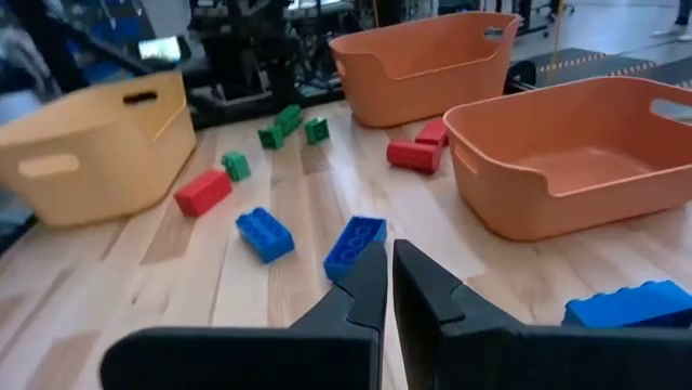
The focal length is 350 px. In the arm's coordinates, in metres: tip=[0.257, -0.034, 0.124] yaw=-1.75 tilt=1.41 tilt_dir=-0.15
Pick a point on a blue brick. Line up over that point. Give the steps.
Blue brick: at (366, 229)
Where the gripper would land: below the picture
Error right in the picture: about -0.015 m
Error up in the picture: about 0.169 m
Picture right, in the arm's axes = (cos(yaw), sin(yaw)) = (cos(-1.75), sin(-1.75)) = (-0.178, -0.984)
Picture up, in the arm's axes = (-sin(yaw), cos(yaw)) = (0.984, -0.178)
Move = error right * picture right + error up * picture up = -0.015 * (-0.178, -0.984) + 0.169 * (0.984, -0.178) = (0.169, -0.015) m
Target = tip + move = (0.257, -0.034) + (0.169, -0.015) = (0.426, -0.049) m
Length of the move = sqrt(0.169^2 + (-0.015)^2) = 0.170 m
Already lined up (within 0.02 m)? 0.170 >= 0.02, so no
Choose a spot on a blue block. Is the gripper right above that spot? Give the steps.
Blue block: at (267, 236)
Where the gripper would land: below the picture
Error right in the picture: about -0.106 m
Error up in the picture: about 0.175 m
Picture right, in the arm's axes = (cos(yaw), sin(yaw)) = (cos(-1.75), sin(-1.75)) = (-0.178, -0.984)
Picture up, in the arm's axes = (-sin(yaw), cos(yaw)) = (0.984, -0.178)
Move = error right * picture right + error up * picture up = -0.106 * (-0.178, -0.984) + 0.175 * (0.984, -0.178) = (0.191, 0.073) m
Target = tip + move = (0.257, -0.034) + (0.191, 0.073) = (0.448, 0.039) m
Length of the move = sqrt(0.191^2 + 0.073^2) = 0.204 m
Lined up (within 0.02 m)? 0.204 >= 0.02, so no
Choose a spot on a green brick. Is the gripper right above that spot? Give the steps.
Green brick: at (234, 160)
Where the gripper would land: below the picture
Error right in the picture: about -0.183 m
Error up in the picture: about 0.341 m
Picture right, in the arm's axes = (cos(yaw), sin(yaw)) = (cos(-1.75), sin(-1.75)) = (-0.178, -0.984)
Picture up, in the arm's axes = (-sin(yaw), cos(yaw)) = (0.984, -0.178)
Move = error right * picture right + error up * picture up = -0.183 * (-0.178, -0.984) + 0.341 * (0.984, -0.178) = (0.368, 0.119) m
Target = tip + move = (0.257, -0.034) + (0.368, 0.119) = (0.625, 0.085) m
Length of the move = sqrt(0.368^2 + 0.119^2) = 0.387 m
Lined up (within 0.02 m)? 0.387 >= 0.02, so no
